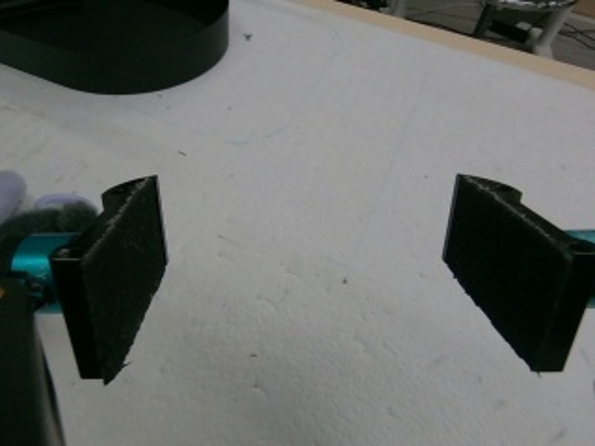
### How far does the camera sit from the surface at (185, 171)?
The surface at (185, 171) is at a depth of 226 mm.

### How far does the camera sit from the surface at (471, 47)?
The surface at (471, 47) is at a depth of 355 mm.

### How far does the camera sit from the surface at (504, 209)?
The surface at (504, 209) is at a depth of 91 mm.

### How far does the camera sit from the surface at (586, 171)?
The surface at (586, 171) is at a depth of 265 mm.

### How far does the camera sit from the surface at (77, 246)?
The surface at (77, 246) is at a depth of 74 mm.

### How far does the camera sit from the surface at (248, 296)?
The surface at (248, 296) is at a depth of 183 mm.

